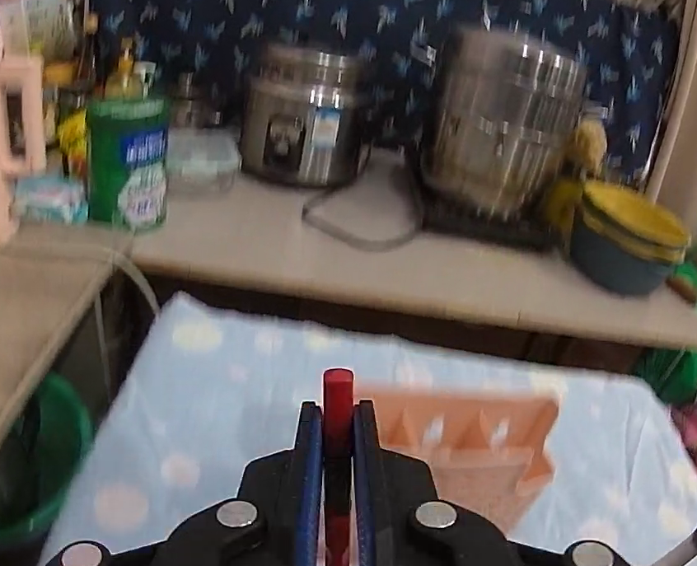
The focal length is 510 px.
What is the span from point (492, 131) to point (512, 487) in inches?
24.16

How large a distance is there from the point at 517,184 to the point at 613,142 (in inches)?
16.93

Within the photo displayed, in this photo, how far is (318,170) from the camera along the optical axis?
91.7 cm

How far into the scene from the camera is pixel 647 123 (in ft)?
3.35

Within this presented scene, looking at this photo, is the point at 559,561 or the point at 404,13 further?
the point at 404,13

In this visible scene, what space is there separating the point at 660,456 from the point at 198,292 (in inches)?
26.16

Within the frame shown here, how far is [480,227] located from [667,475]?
524 millimetres

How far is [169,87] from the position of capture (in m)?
1.01

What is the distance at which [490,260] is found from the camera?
33.09 inches

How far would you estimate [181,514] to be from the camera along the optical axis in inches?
14.31

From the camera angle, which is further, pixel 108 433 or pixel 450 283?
pixel 450 283

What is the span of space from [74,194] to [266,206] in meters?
0.33

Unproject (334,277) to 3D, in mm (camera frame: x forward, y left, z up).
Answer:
(699, 20, 8)

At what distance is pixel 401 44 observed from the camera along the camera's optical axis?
1.05 m

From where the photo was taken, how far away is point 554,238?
0.89 metres

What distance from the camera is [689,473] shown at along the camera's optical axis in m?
0.50

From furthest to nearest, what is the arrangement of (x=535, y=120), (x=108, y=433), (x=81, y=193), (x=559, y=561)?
(x=535, y=120) > (x=81, y=193) > (x=108, y=433) > (x=559, y=561)

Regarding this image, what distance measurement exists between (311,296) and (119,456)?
1.155 ft

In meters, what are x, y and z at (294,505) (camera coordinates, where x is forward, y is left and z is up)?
(0.077, 0.009, -0.037)

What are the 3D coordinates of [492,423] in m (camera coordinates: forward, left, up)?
(0.380, -0.114, -0.111)

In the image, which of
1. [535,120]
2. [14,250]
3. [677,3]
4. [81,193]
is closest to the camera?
[14,250]

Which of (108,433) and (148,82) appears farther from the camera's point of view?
(148,82)

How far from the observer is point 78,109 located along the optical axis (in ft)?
2.74
